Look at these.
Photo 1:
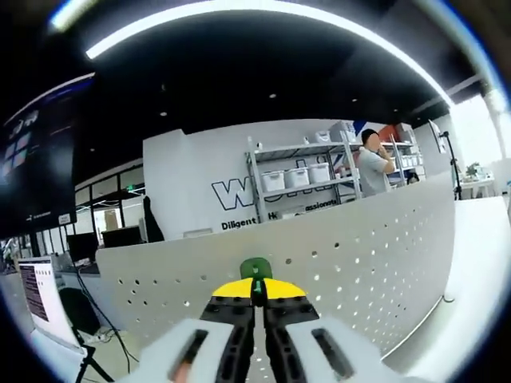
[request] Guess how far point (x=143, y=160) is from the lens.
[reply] Depth: 243 cm.
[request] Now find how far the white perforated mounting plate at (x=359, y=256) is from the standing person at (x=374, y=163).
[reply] 167 cm or so.
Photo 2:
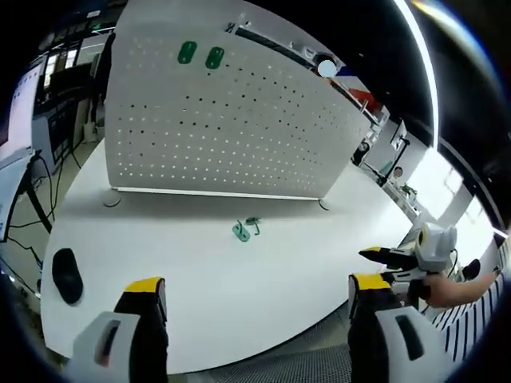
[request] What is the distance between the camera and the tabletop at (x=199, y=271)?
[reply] It's about 27 cm away.
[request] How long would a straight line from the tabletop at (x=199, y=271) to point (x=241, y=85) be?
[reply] Around 35 cm.
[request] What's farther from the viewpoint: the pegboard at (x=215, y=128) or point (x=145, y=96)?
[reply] My answer is the pegboard at (x=215, y=128).
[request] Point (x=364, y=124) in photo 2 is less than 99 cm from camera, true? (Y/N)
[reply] Y
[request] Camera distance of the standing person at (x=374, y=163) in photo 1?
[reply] Approximately 136 cm.
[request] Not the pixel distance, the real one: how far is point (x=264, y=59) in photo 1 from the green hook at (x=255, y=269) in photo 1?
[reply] It comes to 239 cm.
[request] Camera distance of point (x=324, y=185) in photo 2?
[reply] That's 59 cm.
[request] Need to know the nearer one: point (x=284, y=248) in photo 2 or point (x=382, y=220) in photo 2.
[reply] The closer one is point (x=284, y=248) in photo 2.
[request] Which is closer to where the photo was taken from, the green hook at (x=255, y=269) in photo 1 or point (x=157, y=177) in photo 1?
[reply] That's the green hook at (x=255, y=269) in photo 1.
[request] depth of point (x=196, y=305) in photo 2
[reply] It's about 22 cm away.
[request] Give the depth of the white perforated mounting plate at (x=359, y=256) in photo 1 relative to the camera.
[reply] Its depth is about 15 cm.
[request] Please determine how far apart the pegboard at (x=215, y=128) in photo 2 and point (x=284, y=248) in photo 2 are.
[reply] roughly 31 cm
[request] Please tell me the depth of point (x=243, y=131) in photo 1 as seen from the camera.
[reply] 279 cm from the camera.
